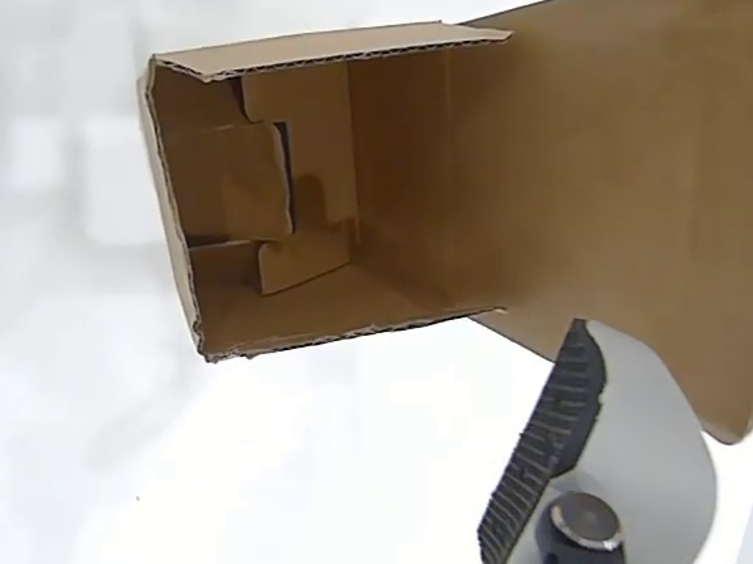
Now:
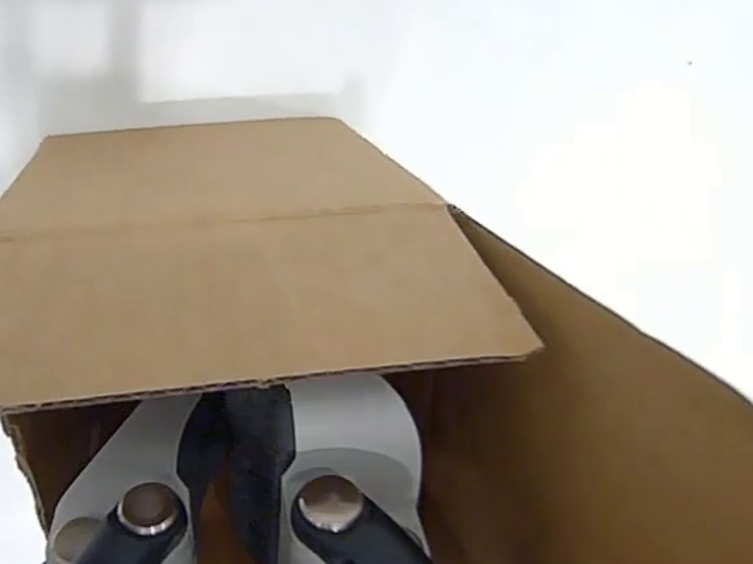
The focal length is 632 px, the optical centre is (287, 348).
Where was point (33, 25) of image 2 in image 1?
out of view
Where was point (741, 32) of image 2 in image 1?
out of view
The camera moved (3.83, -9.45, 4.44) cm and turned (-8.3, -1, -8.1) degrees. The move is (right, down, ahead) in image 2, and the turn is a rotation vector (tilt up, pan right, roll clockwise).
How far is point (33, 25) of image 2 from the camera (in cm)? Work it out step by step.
Same point in image 1: out of view, so can't triangulate
Depth by eye: about 15.8 cm
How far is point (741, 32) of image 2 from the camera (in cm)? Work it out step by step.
Same point in image 1: out of view, so can't triangulate
Depth by eye: about 18.3 cm
